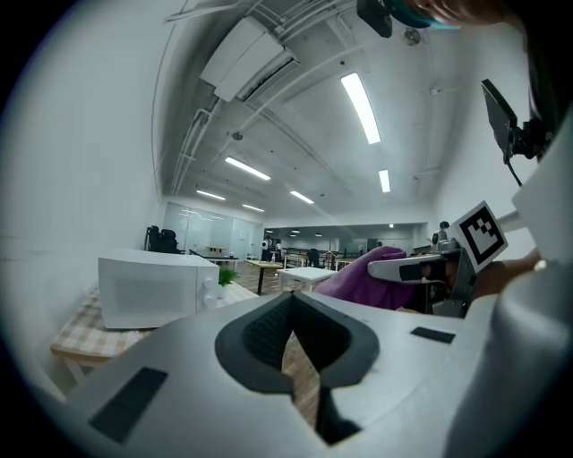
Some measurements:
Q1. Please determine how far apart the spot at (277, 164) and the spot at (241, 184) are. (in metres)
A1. 2.524 metres

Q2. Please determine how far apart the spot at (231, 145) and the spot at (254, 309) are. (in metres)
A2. 4.154 metres

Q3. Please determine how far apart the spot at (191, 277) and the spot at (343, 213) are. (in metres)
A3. 5.622 metres

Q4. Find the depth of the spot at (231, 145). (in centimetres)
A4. 320.3 centimetres

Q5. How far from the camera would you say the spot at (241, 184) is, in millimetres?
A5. 5671 millimetres

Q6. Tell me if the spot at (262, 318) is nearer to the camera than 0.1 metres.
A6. yes

